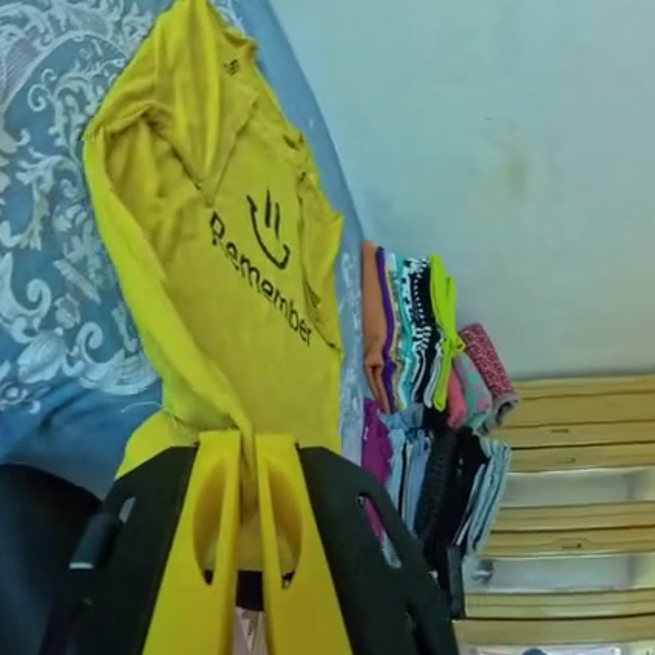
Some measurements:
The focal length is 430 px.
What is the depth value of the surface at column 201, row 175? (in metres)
0.69
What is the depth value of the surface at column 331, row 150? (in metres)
1.62
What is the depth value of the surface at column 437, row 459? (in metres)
1.97
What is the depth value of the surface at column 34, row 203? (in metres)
0.36
